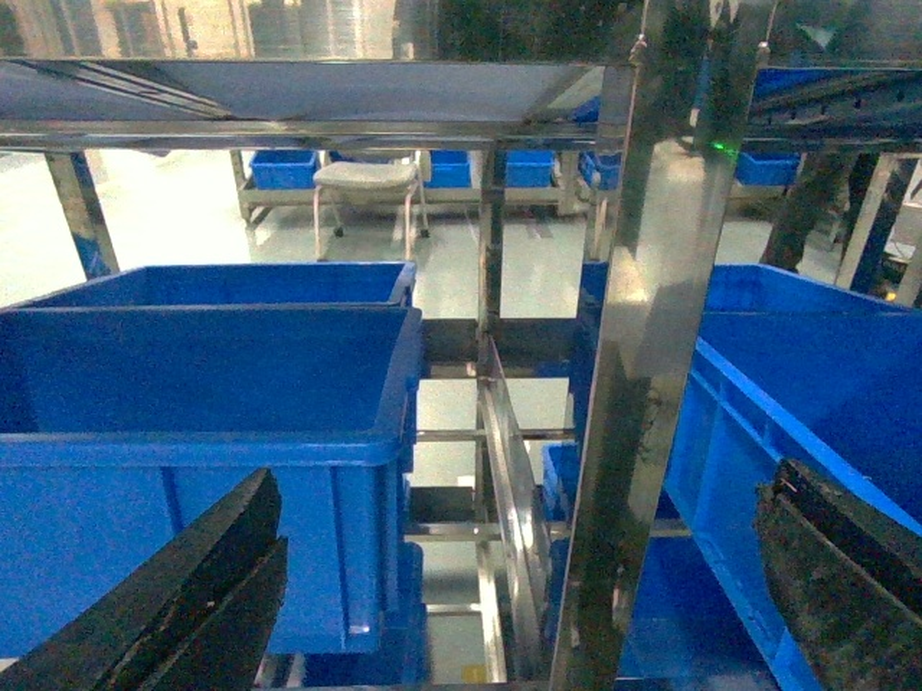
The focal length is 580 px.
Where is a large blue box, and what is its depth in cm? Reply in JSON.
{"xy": [347, 281], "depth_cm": 98.8}
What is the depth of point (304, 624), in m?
0.392
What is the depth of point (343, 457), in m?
0.329
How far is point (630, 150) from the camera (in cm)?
18.2
